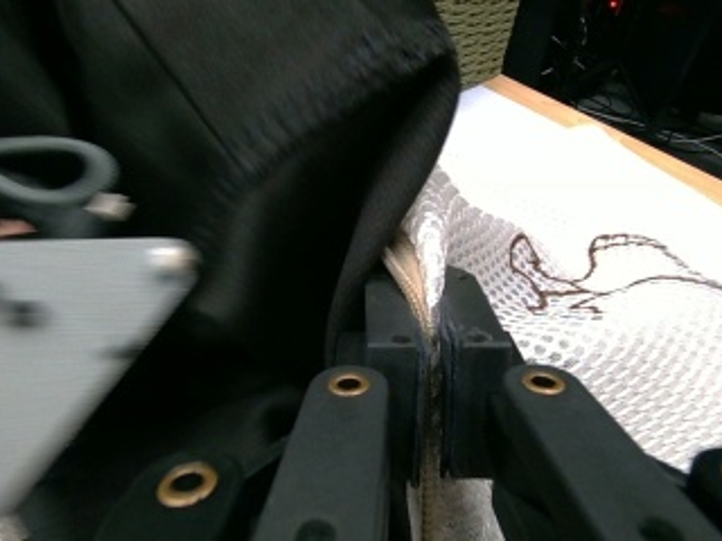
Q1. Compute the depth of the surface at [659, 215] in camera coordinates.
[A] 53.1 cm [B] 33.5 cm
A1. [B] 33.5 cm

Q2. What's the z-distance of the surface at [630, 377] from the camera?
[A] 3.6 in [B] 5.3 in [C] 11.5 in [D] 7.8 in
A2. [D] 7.8 in

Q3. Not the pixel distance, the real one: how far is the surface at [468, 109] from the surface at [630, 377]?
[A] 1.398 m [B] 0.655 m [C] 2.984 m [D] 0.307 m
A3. [D] 0.307 m

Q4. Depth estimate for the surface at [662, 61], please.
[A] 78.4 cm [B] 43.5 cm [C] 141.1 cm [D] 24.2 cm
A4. [C] 141.1 cm

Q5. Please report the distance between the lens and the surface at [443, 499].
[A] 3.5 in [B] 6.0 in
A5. [A] 3.5 in

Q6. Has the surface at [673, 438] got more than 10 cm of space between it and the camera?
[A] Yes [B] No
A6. [A] Yes

